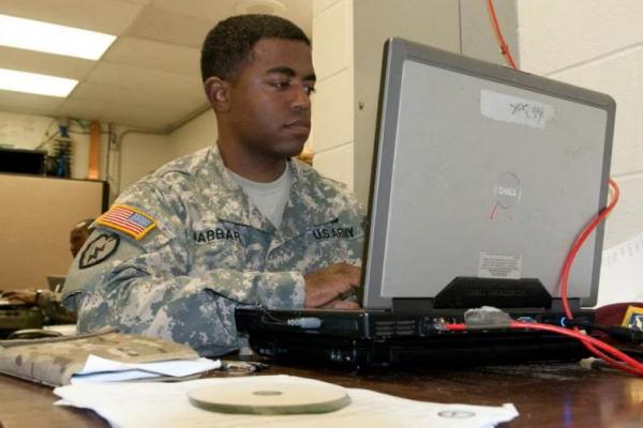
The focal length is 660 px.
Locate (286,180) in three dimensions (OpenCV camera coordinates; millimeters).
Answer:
(-82, -80, 1552)

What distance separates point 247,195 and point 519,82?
0.77 metres

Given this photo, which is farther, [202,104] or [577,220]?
[202,104]

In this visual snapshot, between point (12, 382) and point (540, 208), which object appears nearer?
point (12, 382)

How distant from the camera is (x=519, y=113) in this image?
29.8 inches

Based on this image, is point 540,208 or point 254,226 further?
point 254,226

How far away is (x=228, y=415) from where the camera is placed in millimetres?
432

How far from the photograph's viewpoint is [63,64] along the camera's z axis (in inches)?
172

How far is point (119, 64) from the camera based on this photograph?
4375 mm

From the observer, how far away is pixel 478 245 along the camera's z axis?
74 cm

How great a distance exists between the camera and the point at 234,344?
1008 millimetres

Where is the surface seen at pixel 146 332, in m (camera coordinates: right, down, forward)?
(-0.27, 0.18, 1.00)

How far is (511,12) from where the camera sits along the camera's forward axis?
5.45ft

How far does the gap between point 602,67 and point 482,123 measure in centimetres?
75

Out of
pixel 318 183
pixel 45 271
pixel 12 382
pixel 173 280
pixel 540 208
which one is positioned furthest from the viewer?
pixel 45 271

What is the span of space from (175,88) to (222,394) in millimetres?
4670

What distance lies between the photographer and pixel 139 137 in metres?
6.18

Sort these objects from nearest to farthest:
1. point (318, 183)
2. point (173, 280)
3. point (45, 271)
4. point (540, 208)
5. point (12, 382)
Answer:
point (12, 382) → point (540, 208) → point (173, 280) → point (318, 183) → point (45, 271)

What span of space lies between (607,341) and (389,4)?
1248 millimetres

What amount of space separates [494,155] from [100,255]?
679 millimetres

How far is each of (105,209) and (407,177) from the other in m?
5.43

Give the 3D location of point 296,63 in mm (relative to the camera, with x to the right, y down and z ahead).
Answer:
(-56, -334, 1460)

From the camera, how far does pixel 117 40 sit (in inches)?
155
